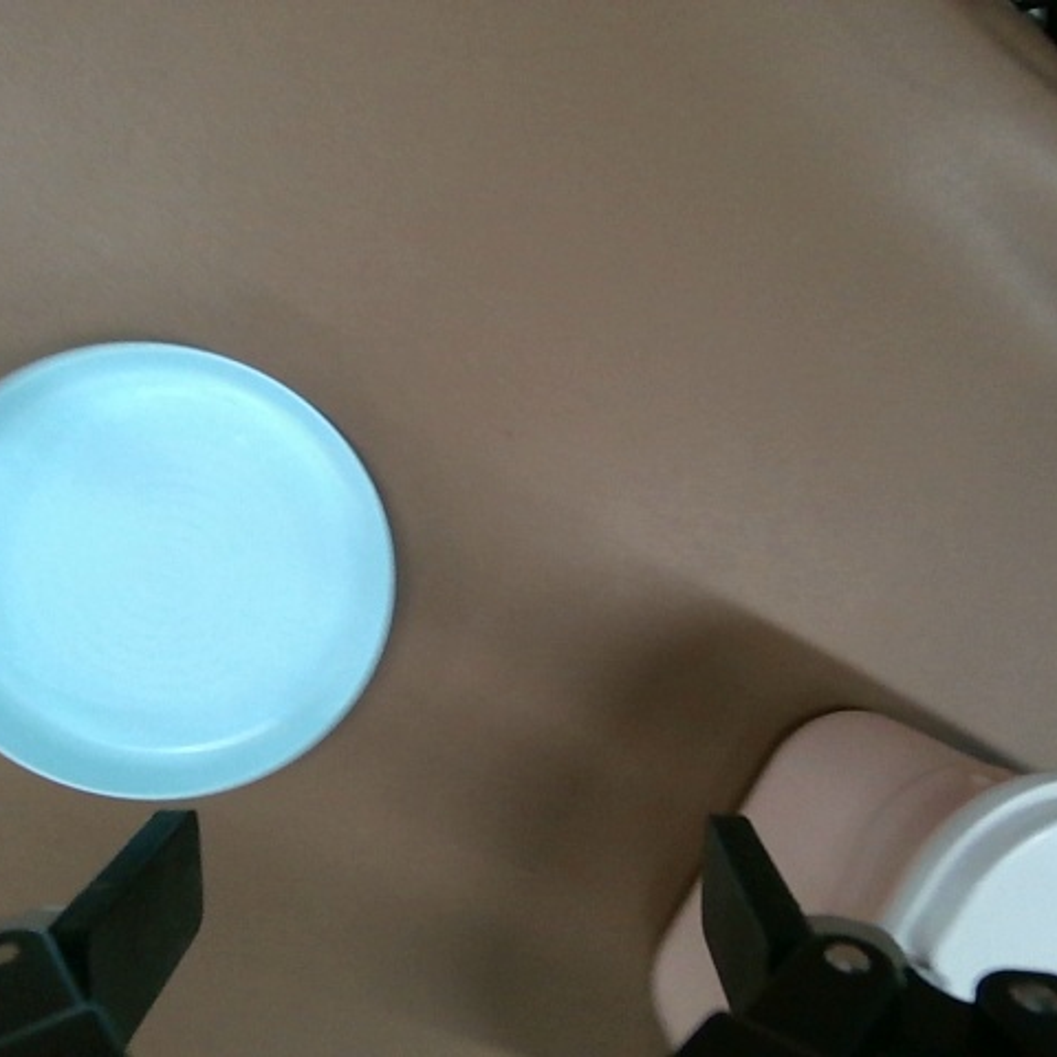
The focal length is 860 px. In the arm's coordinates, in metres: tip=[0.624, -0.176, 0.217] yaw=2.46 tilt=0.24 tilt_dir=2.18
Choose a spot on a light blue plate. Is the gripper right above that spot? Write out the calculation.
Light blue plate: at (148, 556)
Spot straight below the gripper: (369, 613)
Error right in the picture ≈ -0.089 m
Error up in the picture ≈ 0.028 m
Picture right, in the arm's axes = (cos(yaw), sin(yaw)) = (cos(2.46), sin(2.46)) = (-0.777, 0.630)
Picture up, in the arm's axes = (-sin(yaw), cos(yaw)) = (-0.630, -0.777)
Move = error right × picture right + error up × picture up = -0.089 × (-0.777, 0.630) + 0.028 × (-0.630, -0.777) = (0.052, -0.078) m
Target = tip + move = (0.624, -0.176) + (0.052, -0.078) = (0.676, -0.254) m
Length of the move = √(0.052² + (-0.078)²) = 0.094 m
Lined up (within 0.02 m)? 0.094 ≥ 0.02, so no
